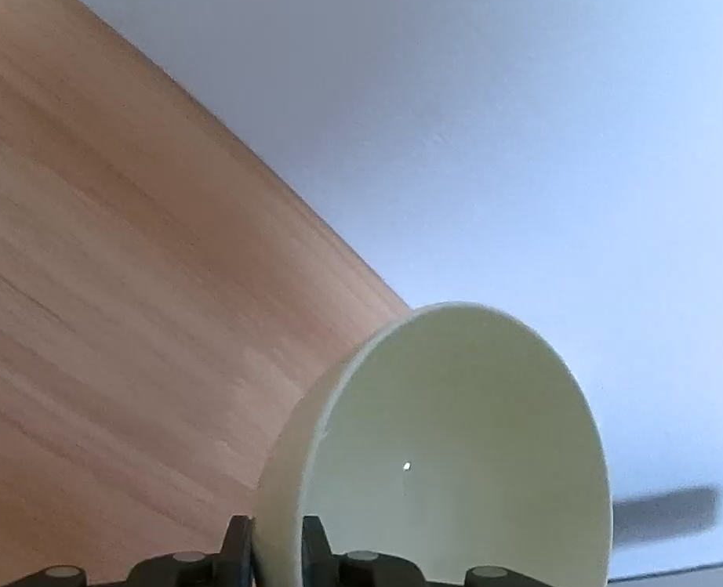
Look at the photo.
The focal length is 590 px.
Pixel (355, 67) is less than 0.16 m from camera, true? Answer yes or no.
No

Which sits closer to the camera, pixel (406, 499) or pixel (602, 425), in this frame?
Pixel (406, 499) sits closer.

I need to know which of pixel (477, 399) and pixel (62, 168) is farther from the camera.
Pixel (62, 168) is the more distant one.

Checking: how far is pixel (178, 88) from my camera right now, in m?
It's about 0.356 m away.

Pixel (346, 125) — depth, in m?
Roughly 0.373 m from the viewpoint.

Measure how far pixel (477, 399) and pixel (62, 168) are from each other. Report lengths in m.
About 0.228 m, straight-line.

